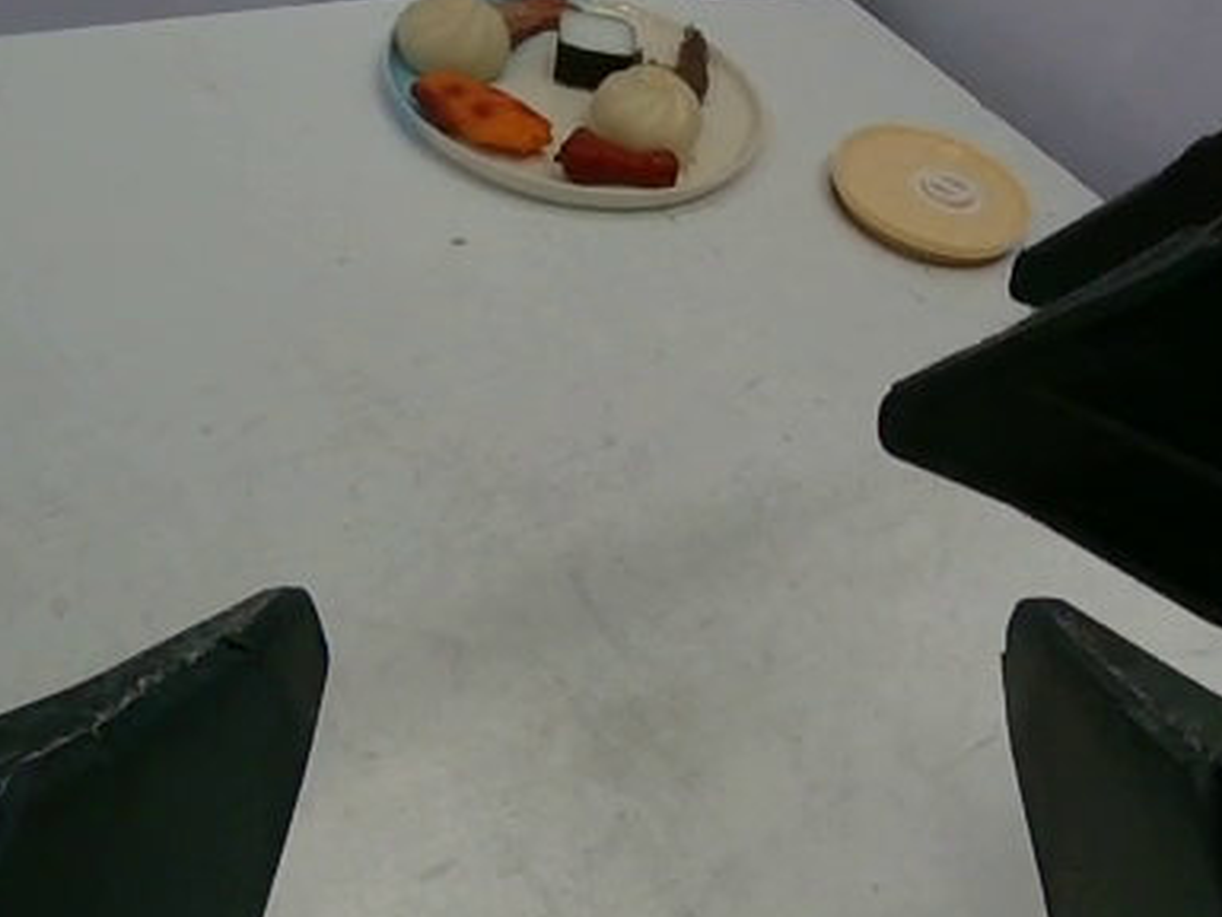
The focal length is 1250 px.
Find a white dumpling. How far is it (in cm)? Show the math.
Pixel: (453, 33)
Edges: (399, 25), (506, 40)
Apparent size = sqrt((506 - 399)^2 + (40 - 25)^2) = 108 px
Actual size: about 5.5 cm
Depth = focal length * actual size / apparent size = 1250 * 5.5 / 108 = 63.7 cm
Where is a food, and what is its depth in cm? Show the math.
Pixel: (459, 103)
Edges: (415, 83), (544, 147)
Apparent size = sqrt((544 - 415)^2 + (147 - 83)^2) = 144 px
Actual size: about 7.3 cm
Depth = focal length * actual size / apparent size = 1250 * 7.3 / 144 = 63.4 cm
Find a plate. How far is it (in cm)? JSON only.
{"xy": [736, 122], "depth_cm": 70.9}
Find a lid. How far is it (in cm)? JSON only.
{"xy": [921, 186], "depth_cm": 69.7}
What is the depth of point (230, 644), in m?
0.125
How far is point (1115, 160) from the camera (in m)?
0.793
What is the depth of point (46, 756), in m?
0.093
